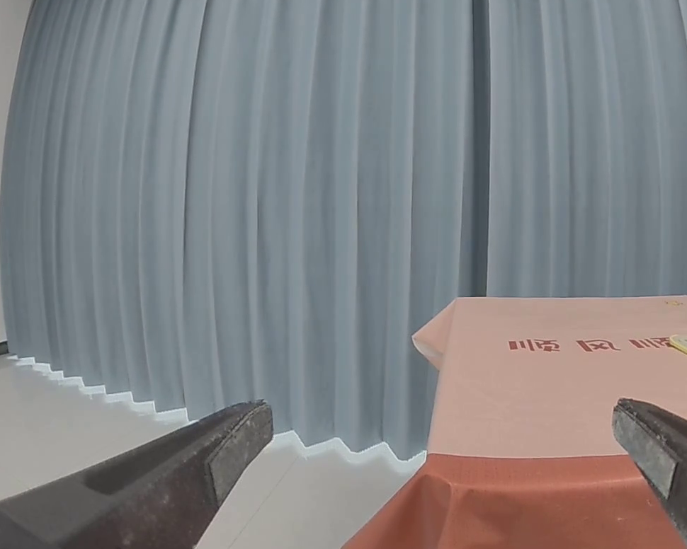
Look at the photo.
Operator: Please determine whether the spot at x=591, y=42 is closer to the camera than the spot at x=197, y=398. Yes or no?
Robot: Yes.
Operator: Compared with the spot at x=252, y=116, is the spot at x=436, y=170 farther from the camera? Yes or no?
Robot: No.
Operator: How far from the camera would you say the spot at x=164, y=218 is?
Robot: 1.59 m, roughly.
